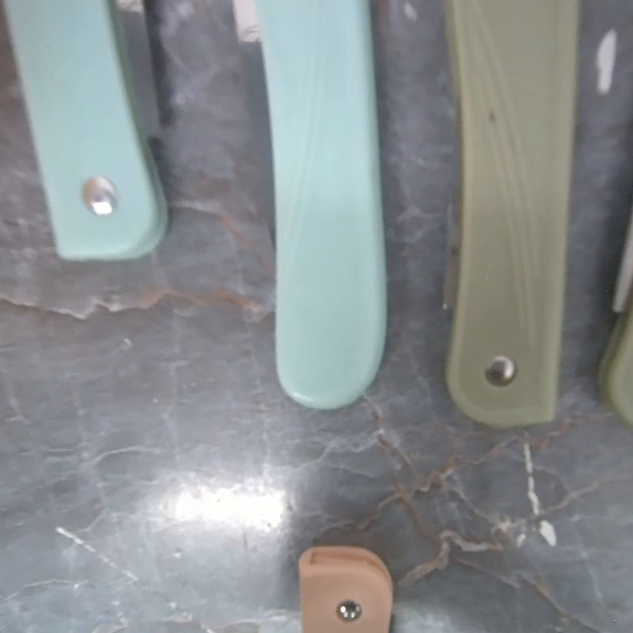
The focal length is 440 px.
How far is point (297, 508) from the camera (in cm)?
11.1
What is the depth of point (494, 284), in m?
0.087
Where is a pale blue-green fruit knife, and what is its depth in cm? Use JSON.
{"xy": [77, 34], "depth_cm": 8.4}
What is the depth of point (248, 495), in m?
0.111
